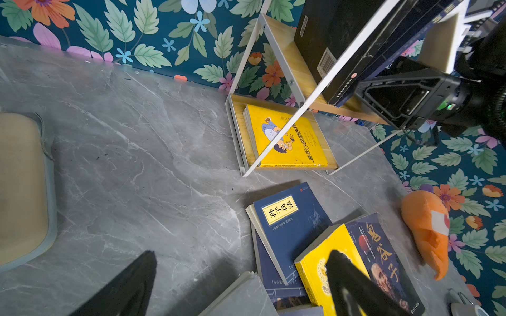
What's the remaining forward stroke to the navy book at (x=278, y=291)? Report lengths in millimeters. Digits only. 96
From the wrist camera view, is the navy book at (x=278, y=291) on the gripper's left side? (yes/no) no
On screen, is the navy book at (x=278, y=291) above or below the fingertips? below
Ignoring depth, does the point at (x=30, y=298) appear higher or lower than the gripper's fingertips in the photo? lower
